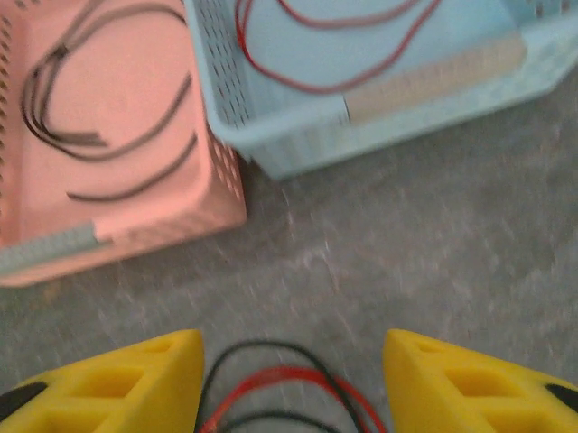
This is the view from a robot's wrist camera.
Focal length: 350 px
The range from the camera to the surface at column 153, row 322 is 0.245 m.
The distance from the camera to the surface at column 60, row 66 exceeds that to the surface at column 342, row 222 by 0.095 m.
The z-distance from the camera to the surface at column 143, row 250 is 0.251 m.
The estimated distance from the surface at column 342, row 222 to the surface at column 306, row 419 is 0.121 m.
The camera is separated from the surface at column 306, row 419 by 0.206 m.
